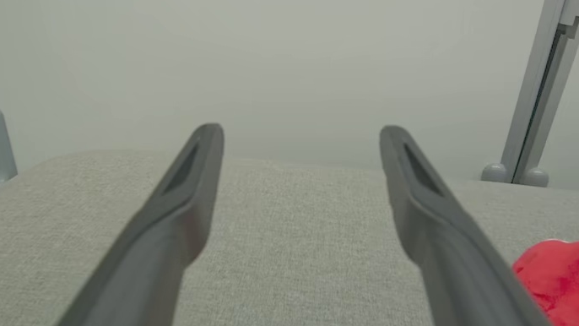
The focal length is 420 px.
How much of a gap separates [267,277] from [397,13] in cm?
47.9

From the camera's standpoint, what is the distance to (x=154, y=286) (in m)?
0.069

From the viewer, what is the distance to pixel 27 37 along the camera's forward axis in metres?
0.749

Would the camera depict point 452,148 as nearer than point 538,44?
No

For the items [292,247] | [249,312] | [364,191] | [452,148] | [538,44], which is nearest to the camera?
[249,312]

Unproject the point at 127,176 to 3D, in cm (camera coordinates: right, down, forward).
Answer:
(-16.0, 1.2, 42.6)

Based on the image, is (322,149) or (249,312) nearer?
(249,312)

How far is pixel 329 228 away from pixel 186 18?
488 mm

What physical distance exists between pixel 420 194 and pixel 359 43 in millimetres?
605

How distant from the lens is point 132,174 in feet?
1.397

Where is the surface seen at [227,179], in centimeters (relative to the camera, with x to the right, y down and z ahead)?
(-6.0, 1.6, 41.9)

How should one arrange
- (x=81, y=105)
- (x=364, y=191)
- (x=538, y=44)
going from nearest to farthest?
1. (x=364, y=191)
2. (x=538, y=44)
3. (x=81, y=105)

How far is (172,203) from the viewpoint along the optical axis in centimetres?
8.1

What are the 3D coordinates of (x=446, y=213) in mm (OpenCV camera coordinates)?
(29, 9, 76)

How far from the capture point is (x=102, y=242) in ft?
1.072

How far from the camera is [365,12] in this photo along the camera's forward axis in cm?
61.9

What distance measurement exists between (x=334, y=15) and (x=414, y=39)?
0.436ft

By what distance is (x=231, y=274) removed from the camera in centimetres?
29.9

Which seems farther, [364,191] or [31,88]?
[31,88]

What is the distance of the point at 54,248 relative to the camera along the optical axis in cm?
32.2

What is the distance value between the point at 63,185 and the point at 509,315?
1.394ft

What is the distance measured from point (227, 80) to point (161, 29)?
5.49 inches

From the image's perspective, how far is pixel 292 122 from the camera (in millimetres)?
737
